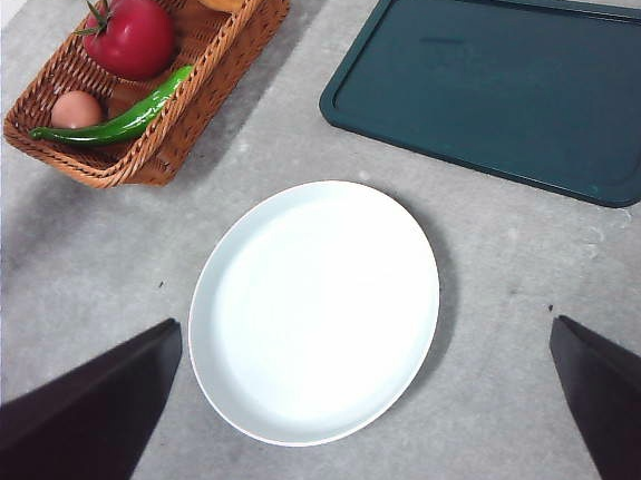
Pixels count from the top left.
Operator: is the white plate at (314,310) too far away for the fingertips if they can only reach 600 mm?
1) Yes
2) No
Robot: 2) No
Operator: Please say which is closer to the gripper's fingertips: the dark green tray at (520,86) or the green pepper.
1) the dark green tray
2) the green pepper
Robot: 1) the dark green tray
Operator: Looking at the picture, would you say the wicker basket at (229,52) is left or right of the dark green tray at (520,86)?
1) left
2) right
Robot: 1) left
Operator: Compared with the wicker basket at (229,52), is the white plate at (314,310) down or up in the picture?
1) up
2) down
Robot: 2) down
